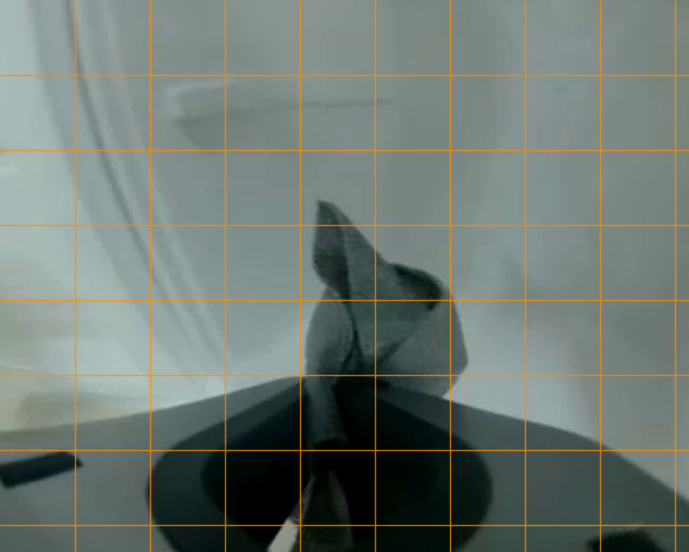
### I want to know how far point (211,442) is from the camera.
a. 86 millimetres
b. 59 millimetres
b. 59 millimetres

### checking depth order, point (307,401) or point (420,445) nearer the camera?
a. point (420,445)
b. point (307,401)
a. point (420,445)

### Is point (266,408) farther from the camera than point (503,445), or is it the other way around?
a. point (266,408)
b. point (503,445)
a. point (266,408)

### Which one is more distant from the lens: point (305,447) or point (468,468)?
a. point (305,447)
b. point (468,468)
a. point (305,447)

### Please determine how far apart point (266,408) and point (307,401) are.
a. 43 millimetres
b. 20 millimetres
b. 20 millimetres

